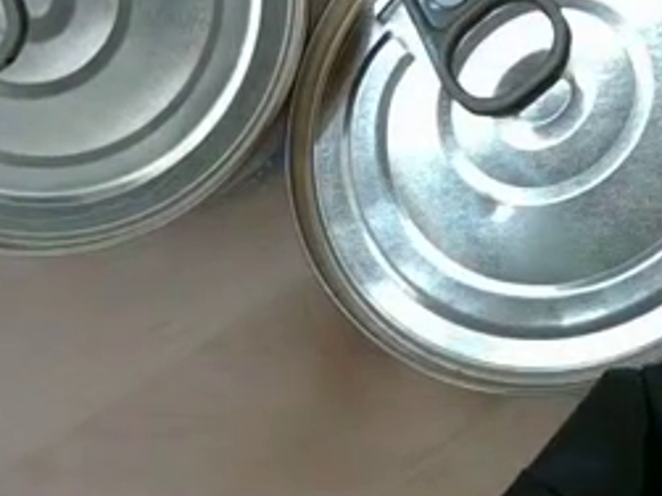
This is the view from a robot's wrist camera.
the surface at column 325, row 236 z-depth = 14.0 cm
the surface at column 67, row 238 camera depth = 15.3 cm
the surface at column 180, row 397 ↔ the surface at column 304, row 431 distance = 2.6 cm
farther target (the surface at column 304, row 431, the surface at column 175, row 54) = the surface at column 304, row 431
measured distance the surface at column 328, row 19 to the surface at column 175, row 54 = 2.8 cm
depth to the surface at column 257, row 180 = 18.2 cm
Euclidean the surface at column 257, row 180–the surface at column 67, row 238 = 4.2 cm
